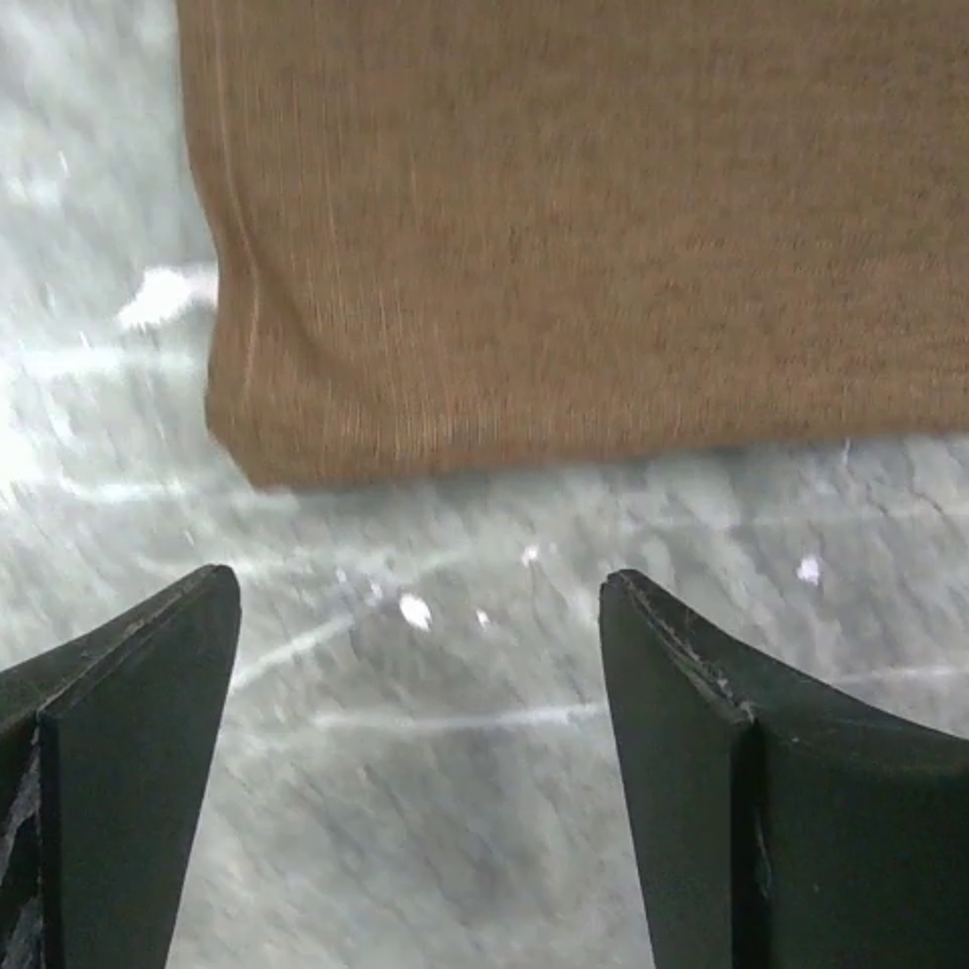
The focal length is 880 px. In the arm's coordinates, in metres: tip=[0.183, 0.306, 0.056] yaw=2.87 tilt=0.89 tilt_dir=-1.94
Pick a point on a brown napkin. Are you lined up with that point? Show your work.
Brown napkin: at (616, 227)
Where the gripper would land if lowered vertically: (403, 566)
Gap right in the picture: about 0.046 m
Gap up in the picture: about 0.074 m
Picture right, in the arm's axes = (cos(yaw), sin(yaw)) = (cos(2.87), sin(2.87)) = (-0.963, 0.268)
Picture up, in the arm's axes = (-sin(yaw), cos(yaw)) = (-0.268, -0.963)
Move = gap right * picture right + gap up * picture up = 0.046 * (-0.963, 0.268) + 0.074 * (-0.268, -0.963) = (-0.064, -0.059) m
Goal = tip + move = (0.183, 0.306) + (-0.064, -0.059) = (0.119, 0.247) m
Distance to move = sqrt((-0.064)^2 + (-0.059)^2) = 0.087 m
Lined up (within 0.02 m)? 0.087 >= 0.02, so no
